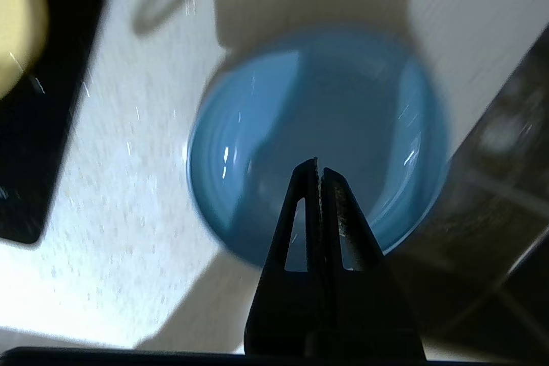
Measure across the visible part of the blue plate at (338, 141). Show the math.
Actual span: about 19.5 cm
Opposite edges: (188, 157), (446, 131)
Span in the image = sqrt((446 - 188)^2 + (157 - 131)^2) = 259 px
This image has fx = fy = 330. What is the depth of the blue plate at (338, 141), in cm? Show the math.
Distance from the camera = focal length * actual span / span in the image = 330 * 19.5 / 259 = 24.8 cm
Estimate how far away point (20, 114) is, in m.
0.205
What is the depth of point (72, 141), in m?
0.220
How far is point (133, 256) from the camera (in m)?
0.275
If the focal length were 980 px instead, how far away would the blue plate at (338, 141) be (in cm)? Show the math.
Distance from the camera = focal length * actual span / span in the image = 980 * 19.5 / 259 = 73.8 cm
